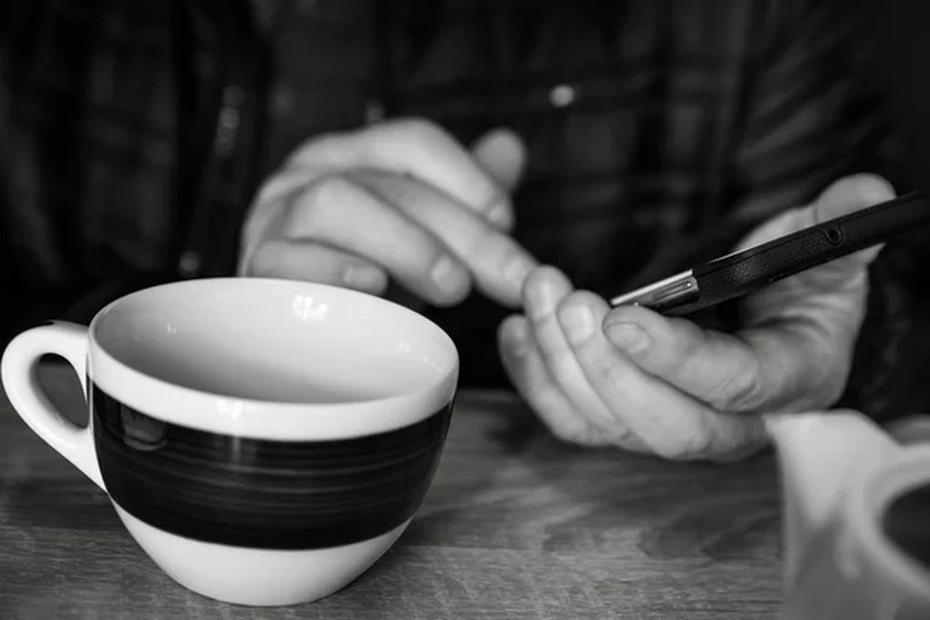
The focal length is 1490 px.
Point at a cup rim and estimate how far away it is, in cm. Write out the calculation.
Location: (258, 408)
Edge pixels: (90, 374), (453, 396)
Apparent size = √((453 - 90)² + (396 - 374)²) = 364 px
True size ≈ 10.4 cm
Distance from the camera = focal length × true size / apparent size = 1490 × 10.4 / 364 = 42.6 cm
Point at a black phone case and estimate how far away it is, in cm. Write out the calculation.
Location: (800, 251)
Edge pixels: (657, 307), (924, 205)
Apparent size = √((924 - 657)² + (307 - 205)²) = 286 px
True size ≈ 10.0 cm
Distance from the camera = focal length × true size / apparent size = 1490 × 10.0 / 286 = 52.1 cm
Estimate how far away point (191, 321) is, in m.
0.510
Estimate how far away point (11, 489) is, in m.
0.525
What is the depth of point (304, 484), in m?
0.432
